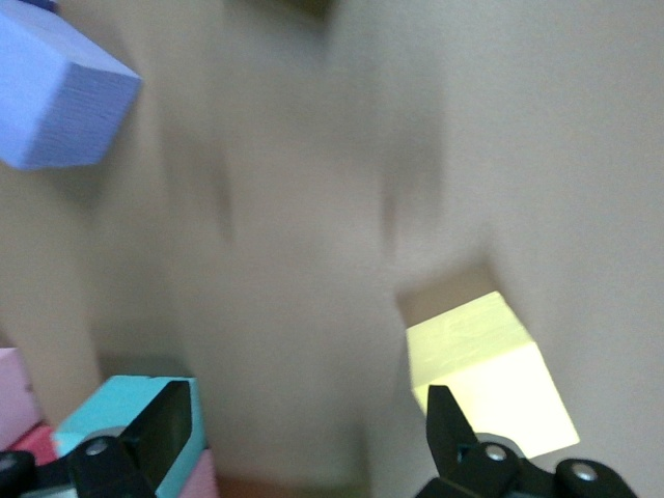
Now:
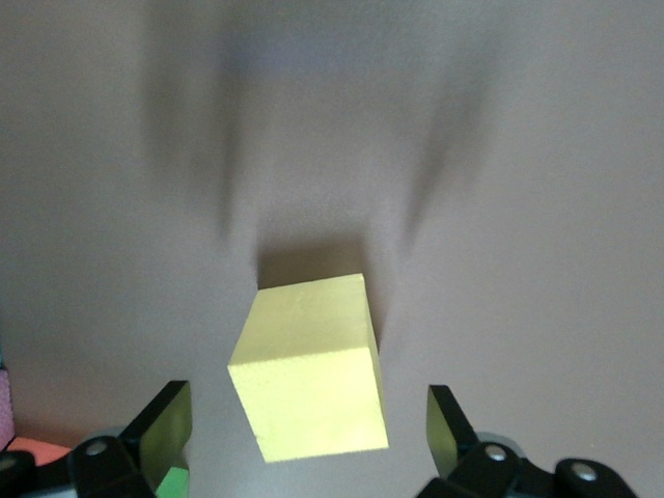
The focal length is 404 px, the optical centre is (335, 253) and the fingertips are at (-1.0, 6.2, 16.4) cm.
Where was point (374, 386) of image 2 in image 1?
[550, 377]
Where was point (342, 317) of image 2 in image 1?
[497, 327]
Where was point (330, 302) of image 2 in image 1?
[478, 319]
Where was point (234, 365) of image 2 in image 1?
[419, 386]
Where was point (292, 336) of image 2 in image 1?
[458, 353]
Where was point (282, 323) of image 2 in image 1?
[445, 345]
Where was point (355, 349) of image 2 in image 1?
[521, 347]
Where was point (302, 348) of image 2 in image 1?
[473, 358]
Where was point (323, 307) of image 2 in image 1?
[474, 325]
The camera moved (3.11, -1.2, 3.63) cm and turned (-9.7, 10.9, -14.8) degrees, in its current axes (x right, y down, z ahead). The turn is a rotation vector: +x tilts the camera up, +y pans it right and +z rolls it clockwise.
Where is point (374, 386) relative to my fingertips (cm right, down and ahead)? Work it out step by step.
Same point in image 1: (550, 377)
Lens distortion: small
Corrected for the turn = (550, 377) rotated by (9.7, -10.9, 14.8) degrees = (428, 335)
Shift in x = 428 - 374 = 54 px
Pixels from centre = 428 - 335 = 93 px
Depth = (focal length * move right - pixels from centre * move ahead) / shift = (404 * 3.11 - 93 * 3.63) / 54 = (1256.44 - 337.59) / 54 = 918.85 / 54 = 17.0 cm
Right of the camera = (x - centre x) * depth / focal length = (374 - 335) * 17.0 / 404 = 1.6 cm
Down from the camera = (y - centre y) * depth / focal length = (386 - 253) * 17.0 / 404 = 5.6 cm
Offset = (right, down, depth) - fingertips = (1.6, 5.6, 17.0) - (-1.0, 6.2, 16.4) = (2.6, -0.6, 0.6) cm
If I closed now, would that point be between the fingertips? maybe
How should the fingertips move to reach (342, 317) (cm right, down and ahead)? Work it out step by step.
Same point in image 1: (497, 327)
Lens distortion: small
Corrected for the turn = (497, 327) rotated by (9.7, -10.9, 14.8) degrees = (398, 283)
Shift in x = 398 - 342 = 56 px
Pixels from centre = 398 - 335 = 63 px
Depth = (focal length * move right - pixels from centre * move ahead) / shift = (404 * 3.11 - 63 * 3.63) / 56 = (1256.44 - 228.69) / 56 = 1027.75 / 56 = 18.4 cm
Right of the camera = (x - centre x) * depth / focal length = (342 - 335) * 18.4 / 404 = 0.3 cm
Down from the camera = (y - centre y) * depth / focal length = (317 - 253) * 18.4 / 404 = 2.9 cm
Offset = (right, down, depth) - fingertips = (0.3, 2.9, 18.4) - (-1.0, 6.2, 16.4) = (1.3, -3.3, 2.0) cm
If I closed now, would that point be between the fingertips? no
